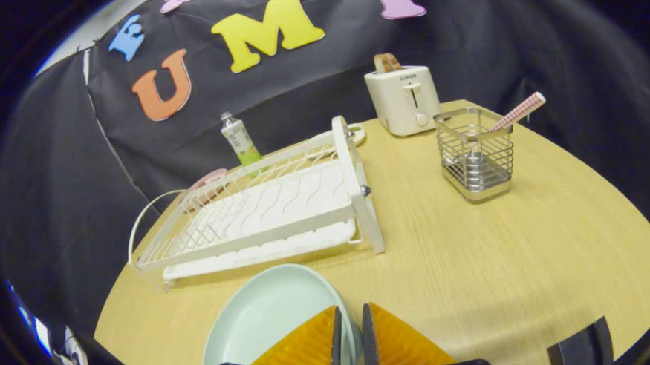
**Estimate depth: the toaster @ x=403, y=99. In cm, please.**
44.4 centimeters.

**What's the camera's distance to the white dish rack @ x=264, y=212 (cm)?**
40.3 centimeters.

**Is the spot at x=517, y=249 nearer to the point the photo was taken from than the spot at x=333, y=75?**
Yes.

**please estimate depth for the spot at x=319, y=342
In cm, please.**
9.0 centimeters.

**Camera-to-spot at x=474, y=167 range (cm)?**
24.9 centimeters.

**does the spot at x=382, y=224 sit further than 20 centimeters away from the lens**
Yes.

